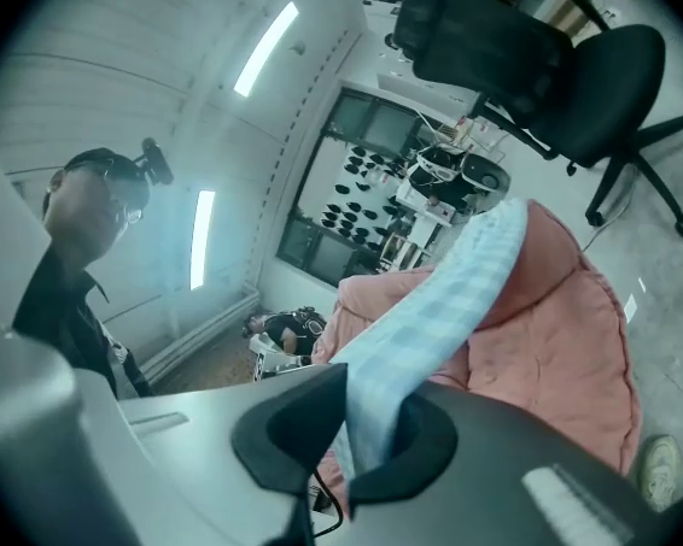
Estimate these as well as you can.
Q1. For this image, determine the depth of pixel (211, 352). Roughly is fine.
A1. 238 cm

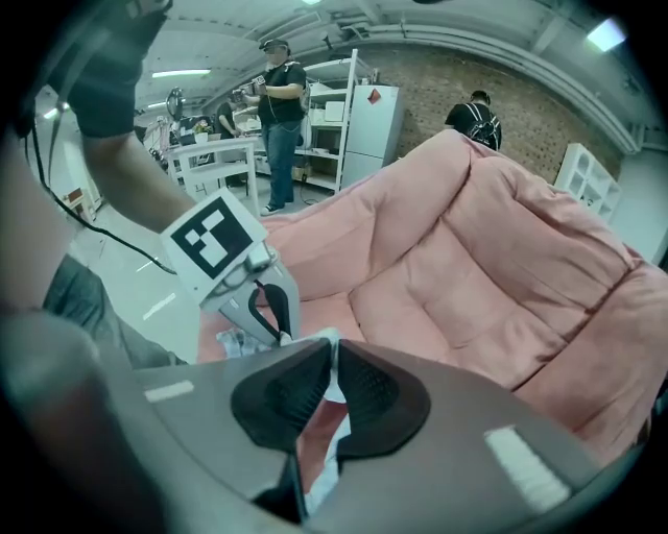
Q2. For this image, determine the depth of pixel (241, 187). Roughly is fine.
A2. 221 cm

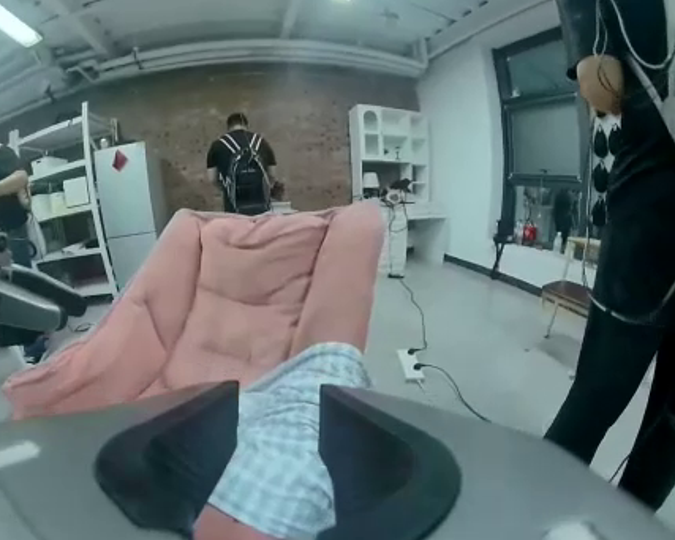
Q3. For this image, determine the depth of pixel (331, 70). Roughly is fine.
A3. 242 cm

